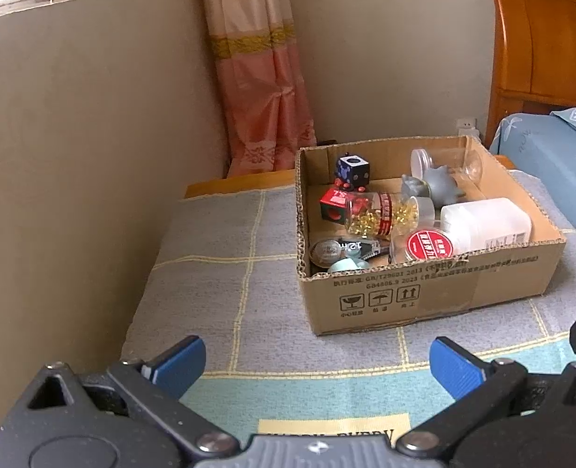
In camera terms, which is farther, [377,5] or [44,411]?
[377,5]

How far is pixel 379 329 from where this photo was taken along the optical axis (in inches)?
11.96

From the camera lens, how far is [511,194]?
342 mm

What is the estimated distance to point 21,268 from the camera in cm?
26.4

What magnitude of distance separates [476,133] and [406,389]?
4.121ft

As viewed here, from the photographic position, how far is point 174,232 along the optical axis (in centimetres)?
47.1

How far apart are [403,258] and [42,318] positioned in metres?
0.361

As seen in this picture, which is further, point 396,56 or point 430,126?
point 430,126

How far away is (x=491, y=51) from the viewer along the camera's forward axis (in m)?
1.015

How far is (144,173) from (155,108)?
0.442 feet

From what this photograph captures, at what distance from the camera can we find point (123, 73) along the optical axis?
1.510 ft

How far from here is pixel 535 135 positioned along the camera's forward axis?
814 mm

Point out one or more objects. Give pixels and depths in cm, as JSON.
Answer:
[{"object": "wall", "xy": [64, 177], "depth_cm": 33.9}, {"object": "red round lid", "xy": [430, 245], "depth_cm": 30.3}, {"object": "pink curtain", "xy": [261, 83], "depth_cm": 87.6}, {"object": "open cardboard box", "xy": [434, 298], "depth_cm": 28.2}, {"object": "red cube", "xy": [336, 207], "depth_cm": 39.4}, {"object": "white plastic bottle", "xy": [486, 223], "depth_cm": 30.3}]

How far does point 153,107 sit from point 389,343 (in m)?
0.541

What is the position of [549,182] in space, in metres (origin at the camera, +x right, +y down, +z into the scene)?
(0.699, -0.154, 0.743)

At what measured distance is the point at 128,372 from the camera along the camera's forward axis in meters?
0.087

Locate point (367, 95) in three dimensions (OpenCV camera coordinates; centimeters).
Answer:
(28.4, -51.3, 119.1)

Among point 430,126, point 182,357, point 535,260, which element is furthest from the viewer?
point 430,126
